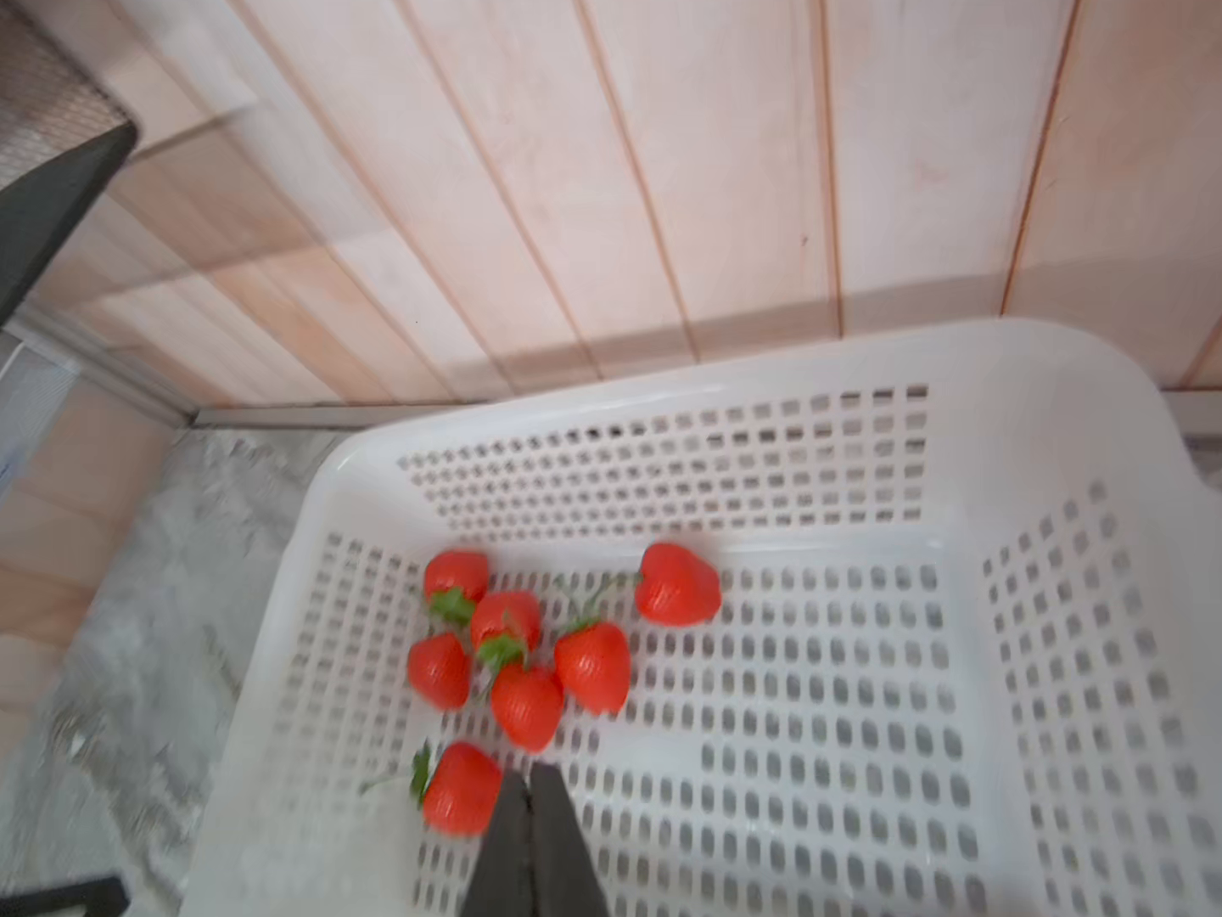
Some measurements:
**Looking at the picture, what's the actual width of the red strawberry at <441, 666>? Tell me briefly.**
It's about 1.4 inches across.

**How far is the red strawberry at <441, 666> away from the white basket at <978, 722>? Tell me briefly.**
The distance is about 9.7 inches.

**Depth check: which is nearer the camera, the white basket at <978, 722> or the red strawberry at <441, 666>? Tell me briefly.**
The white basket is closer.

